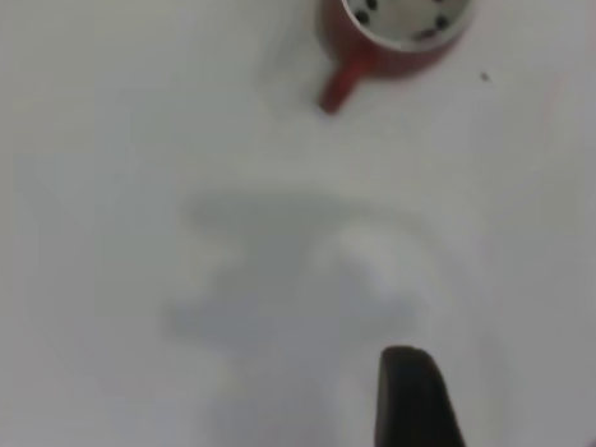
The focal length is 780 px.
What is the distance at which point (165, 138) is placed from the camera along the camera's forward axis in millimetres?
517

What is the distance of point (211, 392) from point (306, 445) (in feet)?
0.24

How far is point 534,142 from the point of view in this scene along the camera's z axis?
52.4 cm

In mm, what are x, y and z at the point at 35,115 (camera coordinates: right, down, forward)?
(-174, -72, 515)

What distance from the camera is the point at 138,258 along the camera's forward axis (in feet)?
1.70

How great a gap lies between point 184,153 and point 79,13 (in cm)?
11.6

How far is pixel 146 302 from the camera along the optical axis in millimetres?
517

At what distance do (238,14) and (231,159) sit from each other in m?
0.10

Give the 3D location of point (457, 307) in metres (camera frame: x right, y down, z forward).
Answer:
(0.105, 0.056, 0.524)

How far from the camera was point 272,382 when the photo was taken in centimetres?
52.0

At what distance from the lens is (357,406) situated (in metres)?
0.52

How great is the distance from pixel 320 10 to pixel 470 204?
0.16m

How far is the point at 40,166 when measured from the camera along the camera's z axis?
515 millimetres

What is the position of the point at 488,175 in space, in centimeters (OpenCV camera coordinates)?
(12.5, -3.2, 52.4)

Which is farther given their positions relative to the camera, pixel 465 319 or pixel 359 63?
pixel 465 319

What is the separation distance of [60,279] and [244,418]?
0.15 metres

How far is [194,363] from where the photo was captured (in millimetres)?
519

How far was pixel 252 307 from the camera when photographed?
51.9cm

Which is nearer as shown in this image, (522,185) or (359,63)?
(359,63)

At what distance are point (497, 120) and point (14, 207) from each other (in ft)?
1.06
